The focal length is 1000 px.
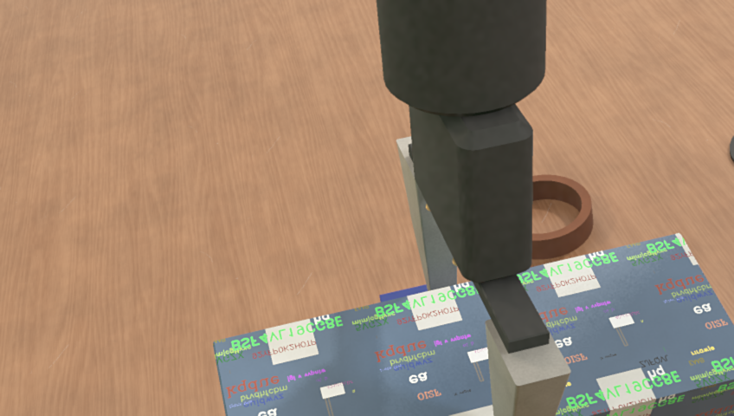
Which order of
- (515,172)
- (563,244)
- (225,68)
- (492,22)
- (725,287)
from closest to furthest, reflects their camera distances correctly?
1. (492,22)
2. (515,172)
3. (725,287)
4. (563,244)
5. (225,68)

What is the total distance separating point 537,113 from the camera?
1094 mm

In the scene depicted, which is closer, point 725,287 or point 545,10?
point 545,10

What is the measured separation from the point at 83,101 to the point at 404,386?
1025 mm

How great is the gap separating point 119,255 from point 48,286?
0.08 metres

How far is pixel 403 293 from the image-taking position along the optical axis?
0.83 m

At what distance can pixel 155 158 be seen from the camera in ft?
3.88

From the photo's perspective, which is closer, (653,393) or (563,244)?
(653,393)

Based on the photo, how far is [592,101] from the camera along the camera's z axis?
108.9 centimetres

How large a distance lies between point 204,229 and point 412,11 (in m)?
0.79

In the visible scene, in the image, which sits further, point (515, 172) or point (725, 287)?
point (725, 287)

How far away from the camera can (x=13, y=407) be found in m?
0.92

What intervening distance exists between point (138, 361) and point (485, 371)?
595mm

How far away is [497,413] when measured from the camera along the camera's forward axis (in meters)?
0.36

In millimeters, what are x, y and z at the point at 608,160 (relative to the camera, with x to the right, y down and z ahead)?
(242, -47, 1009)

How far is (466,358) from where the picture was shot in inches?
15.79

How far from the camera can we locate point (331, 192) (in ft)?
3.48

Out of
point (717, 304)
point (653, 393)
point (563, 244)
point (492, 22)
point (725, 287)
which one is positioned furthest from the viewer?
point (563, 244)

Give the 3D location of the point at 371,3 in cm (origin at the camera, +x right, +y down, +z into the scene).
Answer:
(0.6, -27.8, 136.3)

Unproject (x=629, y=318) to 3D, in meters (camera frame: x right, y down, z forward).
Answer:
(0.107, 0.045, 0.410)

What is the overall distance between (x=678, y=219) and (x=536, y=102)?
0.806ft

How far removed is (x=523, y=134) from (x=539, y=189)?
0.68 meters

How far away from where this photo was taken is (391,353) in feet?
1.32
